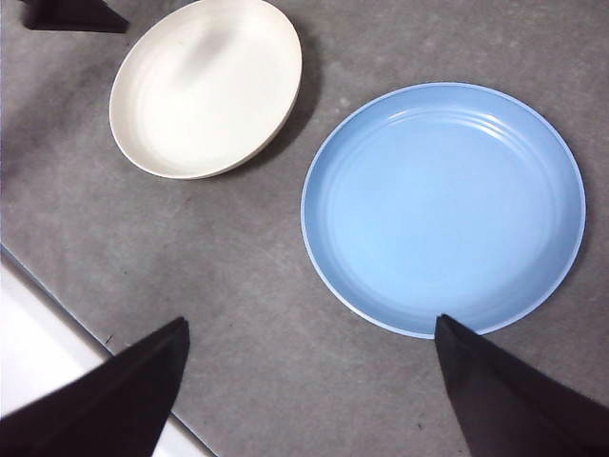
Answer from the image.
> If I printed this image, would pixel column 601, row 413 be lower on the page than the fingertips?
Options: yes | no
yes
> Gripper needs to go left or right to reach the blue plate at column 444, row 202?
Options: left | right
right
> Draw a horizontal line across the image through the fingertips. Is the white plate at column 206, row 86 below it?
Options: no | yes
no
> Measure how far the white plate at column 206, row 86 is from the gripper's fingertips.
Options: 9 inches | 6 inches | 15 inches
15 inches
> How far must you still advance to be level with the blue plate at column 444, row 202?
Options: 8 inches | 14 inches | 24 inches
8 inches
